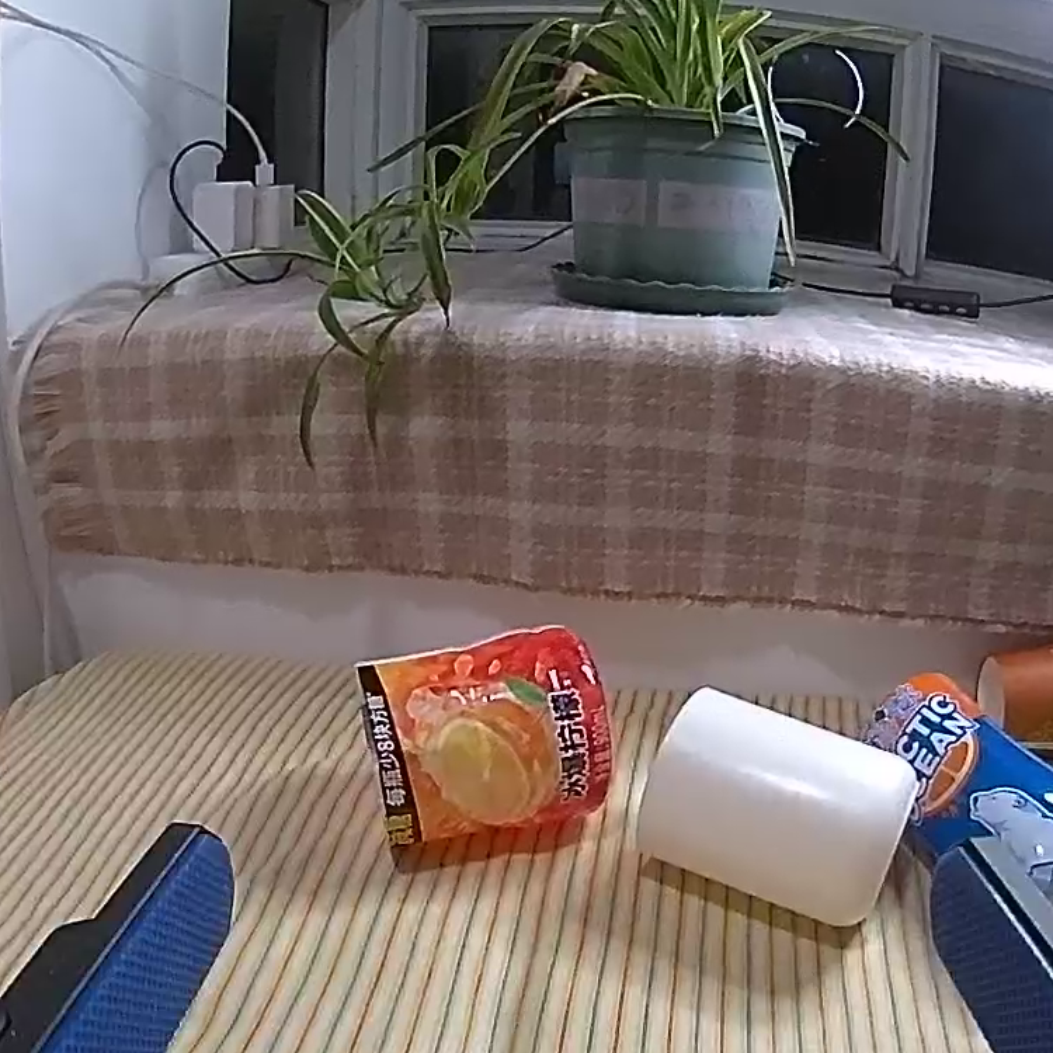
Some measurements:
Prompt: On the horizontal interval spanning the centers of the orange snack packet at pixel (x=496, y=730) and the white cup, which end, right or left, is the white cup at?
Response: right

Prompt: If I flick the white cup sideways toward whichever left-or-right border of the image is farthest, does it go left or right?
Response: left

